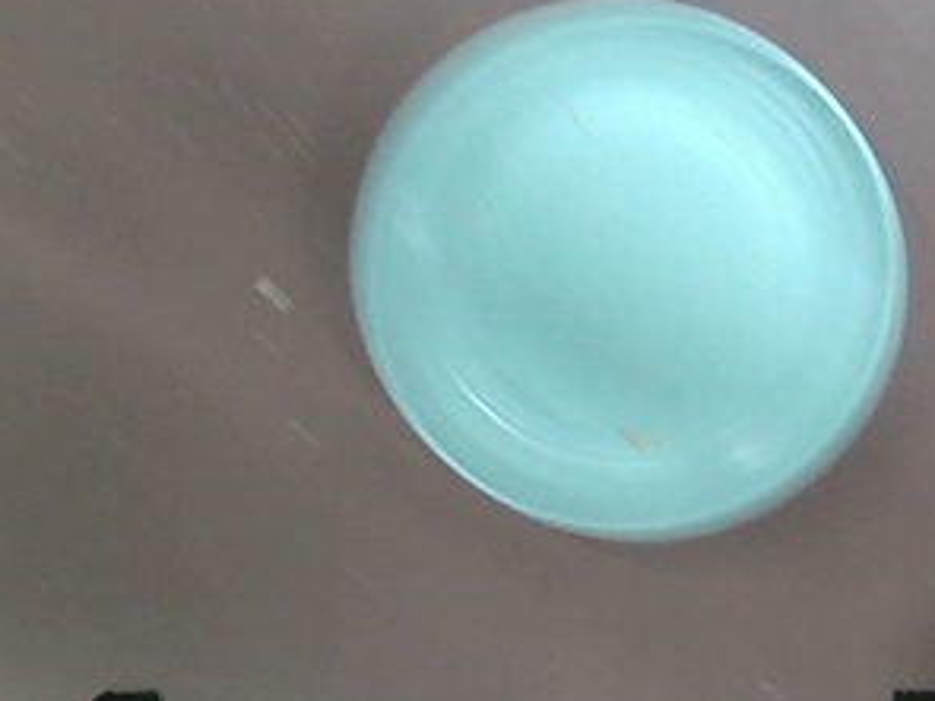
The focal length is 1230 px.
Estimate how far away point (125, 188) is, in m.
0.48
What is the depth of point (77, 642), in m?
0.52
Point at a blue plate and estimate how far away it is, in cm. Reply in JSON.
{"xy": [632, 271], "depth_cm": 47.1}
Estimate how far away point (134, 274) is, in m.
0.49
